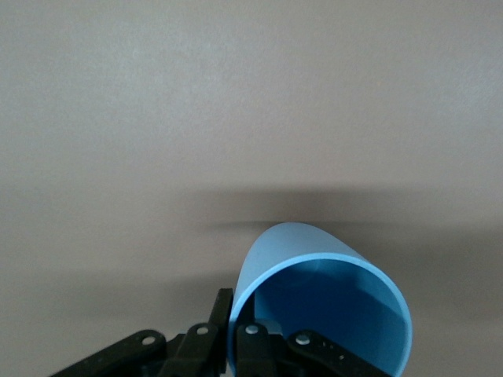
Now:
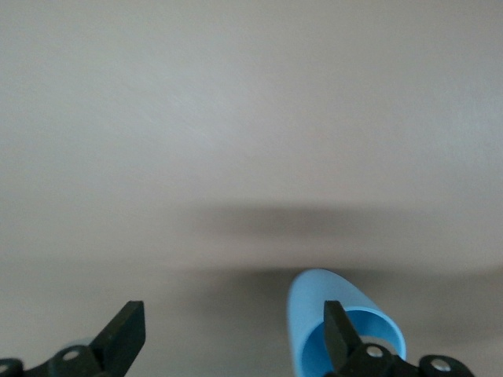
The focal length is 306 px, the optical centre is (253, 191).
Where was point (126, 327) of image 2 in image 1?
on the gripper
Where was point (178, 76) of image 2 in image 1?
out of view
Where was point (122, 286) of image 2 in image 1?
[25, 254]
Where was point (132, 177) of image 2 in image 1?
[19, 98]
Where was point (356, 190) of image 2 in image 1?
[344, 108]
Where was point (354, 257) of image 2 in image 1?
[344, 206]
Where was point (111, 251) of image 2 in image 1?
[2, 206]
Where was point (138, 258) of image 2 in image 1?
[42, 214]
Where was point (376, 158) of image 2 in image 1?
[373, 58]
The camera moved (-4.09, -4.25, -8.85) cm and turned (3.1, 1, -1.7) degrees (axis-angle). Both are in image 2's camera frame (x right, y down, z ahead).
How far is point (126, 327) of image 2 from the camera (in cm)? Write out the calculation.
Same point in image 1: it moves with the camera, so can't triangulate
Depth ≈ 12.9 cm
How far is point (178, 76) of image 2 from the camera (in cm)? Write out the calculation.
Same point in image 1: out of view, so can't triangulate
Depth ≈ 27.6 cm
